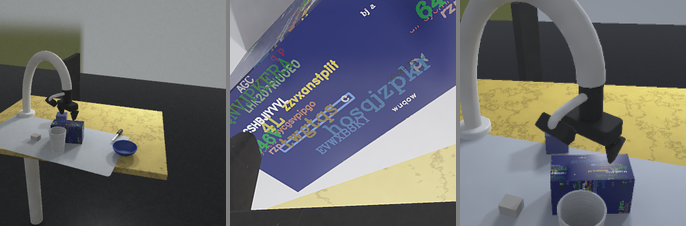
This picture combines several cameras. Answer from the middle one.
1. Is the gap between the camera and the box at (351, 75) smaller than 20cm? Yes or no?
yes
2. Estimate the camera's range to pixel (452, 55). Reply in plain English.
Along the camera's viewing axis, pixel (452, 55) is 12.7cm out.
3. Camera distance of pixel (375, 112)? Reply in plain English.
Looking through the camera, pixel (375, 112) is about 14.7cm away.
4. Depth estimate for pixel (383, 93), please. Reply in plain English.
From the viewpoint of this photo, pixel (383, 93) is 14.0cm away.
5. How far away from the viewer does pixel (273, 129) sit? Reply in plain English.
The range from the camera to pixel (273, 129) is 15.7cm.
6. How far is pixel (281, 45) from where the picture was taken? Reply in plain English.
Relative to the camera, pixel (281, 45) sits at a depth of 12.8cm.
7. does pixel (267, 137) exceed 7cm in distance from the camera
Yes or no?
yes
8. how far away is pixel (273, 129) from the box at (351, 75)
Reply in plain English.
The actual distance between the box at (351, 75) and pixel (273, 129) is close to 5.2cm.
